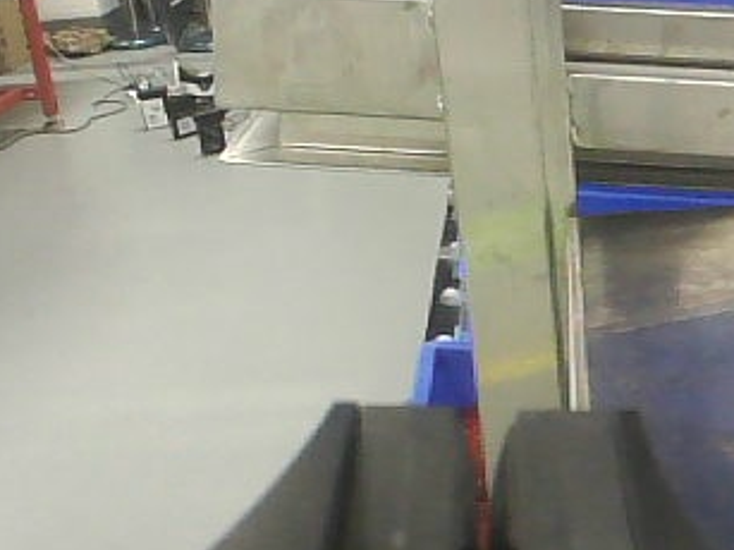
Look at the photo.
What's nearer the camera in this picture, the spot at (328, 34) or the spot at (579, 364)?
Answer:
the spot at (579, 364)
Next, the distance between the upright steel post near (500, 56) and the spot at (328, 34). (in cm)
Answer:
10.6 cm
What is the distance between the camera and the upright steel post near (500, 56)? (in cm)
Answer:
58.4 cm
